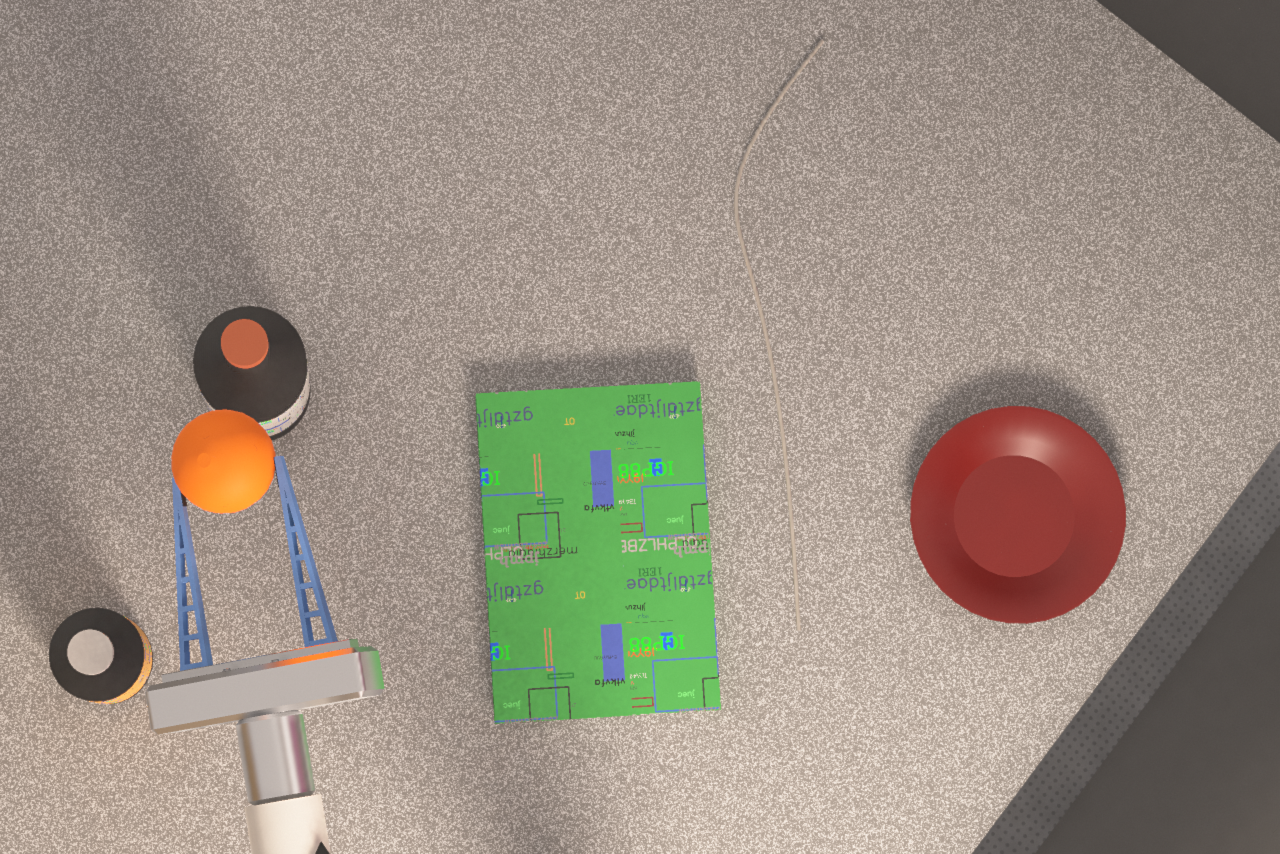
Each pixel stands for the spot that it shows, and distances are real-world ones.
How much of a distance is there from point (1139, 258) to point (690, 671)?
454 millimetres

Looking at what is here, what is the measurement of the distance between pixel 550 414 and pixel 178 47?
1.253ft

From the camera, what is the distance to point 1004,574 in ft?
8.64

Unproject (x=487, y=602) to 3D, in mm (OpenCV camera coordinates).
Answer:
(-110, 127, 2607)

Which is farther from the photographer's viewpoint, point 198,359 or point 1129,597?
point 1129,597

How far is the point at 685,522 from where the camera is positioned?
2607 millimetres

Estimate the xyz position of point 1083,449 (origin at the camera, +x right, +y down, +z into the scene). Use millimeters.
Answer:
(324, 16, 2635)

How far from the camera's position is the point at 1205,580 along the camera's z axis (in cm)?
330.6

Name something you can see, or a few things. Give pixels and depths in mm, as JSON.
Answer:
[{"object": "bottle", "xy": [100, 656], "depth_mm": 2409}]

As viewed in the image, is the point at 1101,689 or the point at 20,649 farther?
the point at 1101,689

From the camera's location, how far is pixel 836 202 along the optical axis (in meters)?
2.65

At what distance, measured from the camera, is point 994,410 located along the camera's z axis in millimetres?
2629

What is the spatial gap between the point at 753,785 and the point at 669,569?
0.17 m

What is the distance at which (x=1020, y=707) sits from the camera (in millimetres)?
2631

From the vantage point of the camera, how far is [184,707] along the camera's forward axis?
231.1 centimetres

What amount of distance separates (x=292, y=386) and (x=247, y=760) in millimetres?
267

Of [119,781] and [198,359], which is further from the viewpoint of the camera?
[119,781]

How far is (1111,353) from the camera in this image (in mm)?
2660
